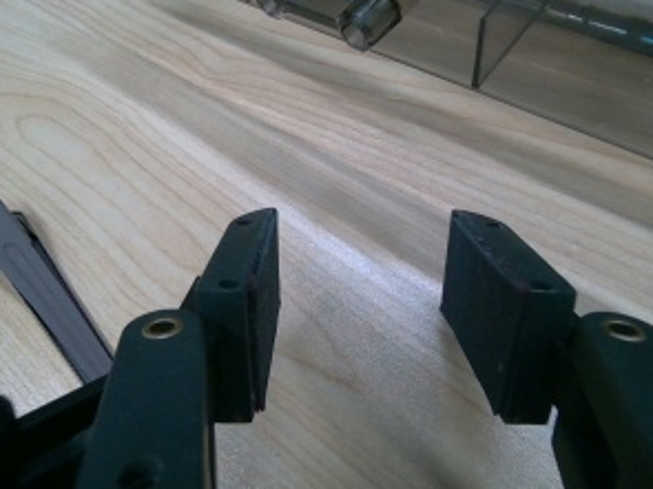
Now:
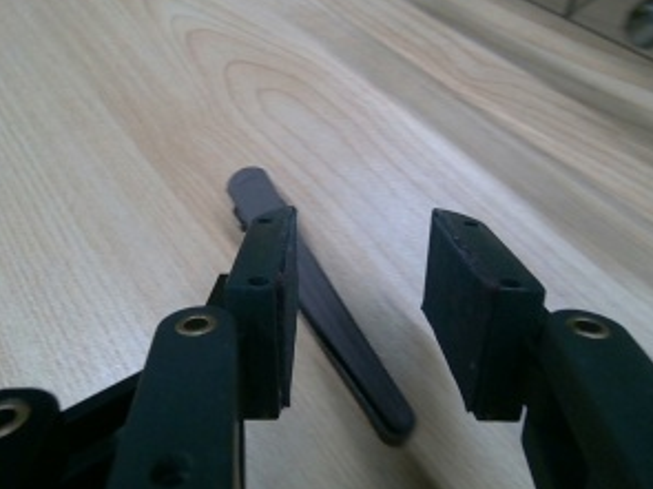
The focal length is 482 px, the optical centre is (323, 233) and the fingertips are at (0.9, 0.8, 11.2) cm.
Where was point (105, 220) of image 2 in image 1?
out of view
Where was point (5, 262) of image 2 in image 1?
out of view
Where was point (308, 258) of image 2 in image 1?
[51, 268]
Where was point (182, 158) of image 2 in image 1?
out of view
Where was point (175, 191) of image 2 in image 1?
out of view
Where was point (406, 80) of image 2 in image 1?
[157, 85]
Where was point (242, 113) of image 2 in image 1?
[0, 144]
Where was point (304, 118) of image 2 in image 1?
[60, 137]
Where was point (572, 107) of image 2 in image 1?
[302, 83]
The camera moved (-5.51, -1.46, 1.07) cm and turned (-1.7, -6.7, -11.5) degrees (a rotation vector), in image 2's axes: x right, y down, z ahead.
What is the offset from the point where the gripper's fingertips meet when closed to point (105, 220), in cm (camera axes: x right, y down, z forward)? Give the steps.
Match in image 1: out of view, so can't triangulate
Depth by eye ≈ 14.4 cm
Right of the camera = (x - centre x) * depth / focal length = (105 - 323) * 14.4 / 482 = -6.5 cm
Down from the camera = (y - centre y) * depth / focal length = (220 - 233) * 14.4 / 482 = -0.4 cm
From the fingertips = (right, down, depth) - fingertips = (-6.5, -0.4, 14.4) - (0.9, 0.8, 11.2) = (-7.4, -1.2, 3.2) cm
Would closing now pinch that exact spot? no
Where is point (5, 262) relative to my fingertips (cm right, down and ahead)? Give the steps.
Match in image 1: out of view, so can't triangulate
Depth by eye ≈ 14.0 cm
Right of the camera = (x - centre x) * depth / focal length = (5 - 323) * 14.0 / 482 = -9.2 cm
Down from the camera = (y - centre y) * depth / focal length = (262 - 233) * 14.0 / 482 = 0.8 cm
From the fingertips = (right, down, depth) - fingertips = (-9.2, 0.8, 14.0) - (0.9, 0.8, 11.2) = (-10.1, 0.0, 2.8) cm
Would closing now pinch that exact spot? no
